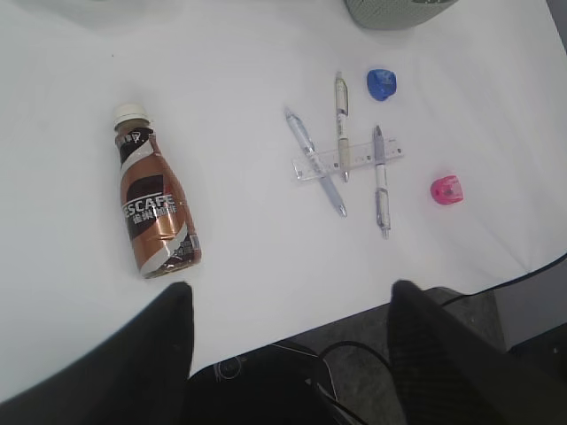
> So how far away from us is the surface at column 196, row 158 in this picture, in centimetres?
About 47.6 cm
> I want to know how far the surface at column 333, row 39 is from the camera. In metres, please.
About 0.594 m
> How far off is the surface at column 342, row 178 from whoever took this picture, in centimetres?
About 54.4 cm
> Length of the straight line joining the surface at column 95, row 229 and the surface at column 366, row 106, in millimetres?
About 371 mm
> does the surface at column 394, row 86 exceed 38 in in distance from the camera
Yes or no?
No
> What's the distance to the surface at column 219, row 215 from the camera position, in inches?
About 18.6 in
